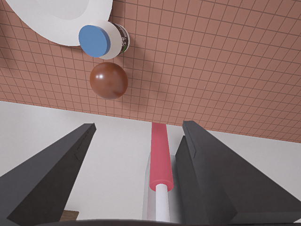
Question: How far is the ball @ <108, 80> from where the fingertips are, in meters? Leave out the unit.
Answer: 0.124

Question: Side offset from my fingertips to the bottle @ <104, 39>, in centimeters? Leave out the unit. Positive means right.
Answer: -3.9

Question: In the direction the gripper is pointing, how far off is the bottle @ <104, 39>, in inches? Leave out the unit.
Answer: 2.9

